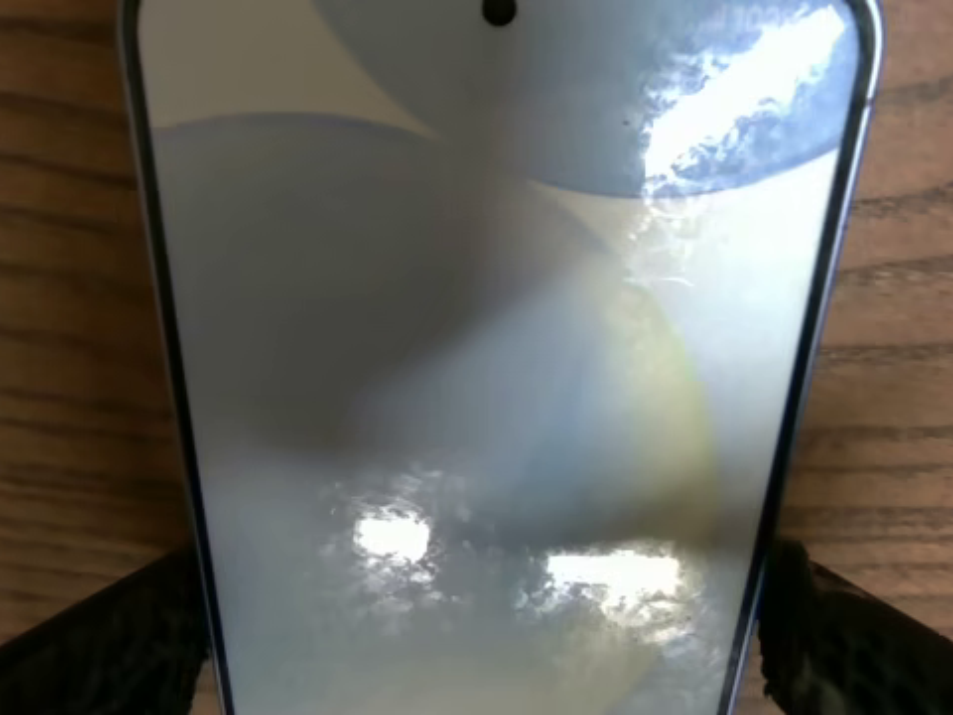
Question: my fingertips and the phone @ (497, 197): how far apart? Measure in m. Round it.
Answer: 0.06 m

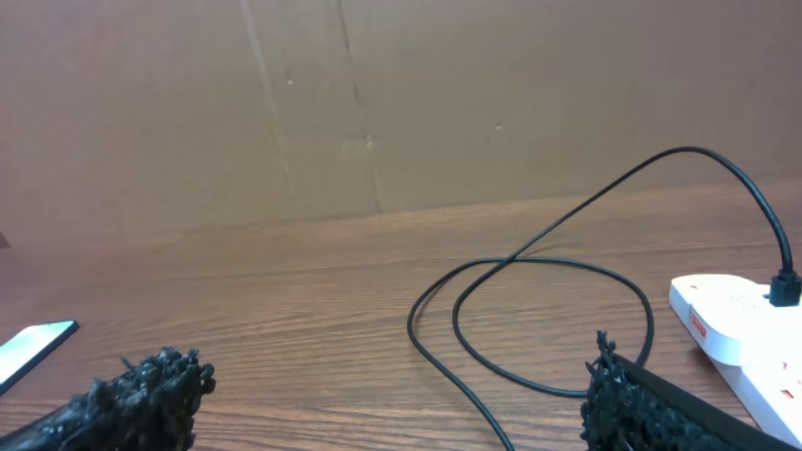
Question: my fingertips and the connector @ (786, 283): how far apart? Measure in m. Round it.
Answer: 0.29 m

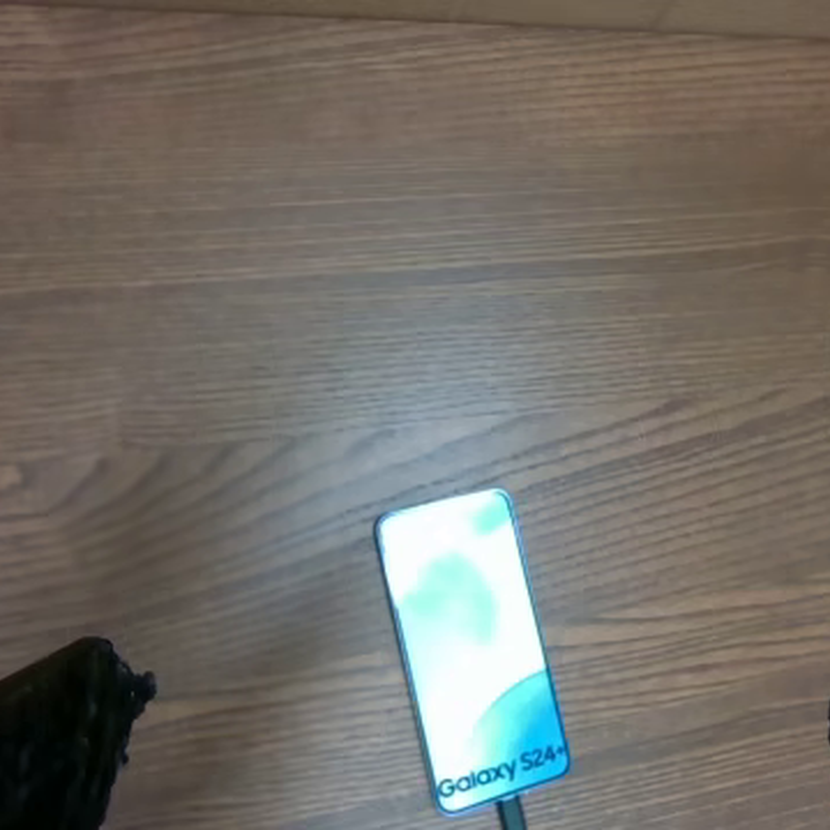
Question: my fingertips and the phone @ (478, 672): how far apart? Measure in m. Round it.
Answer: 0.32 m

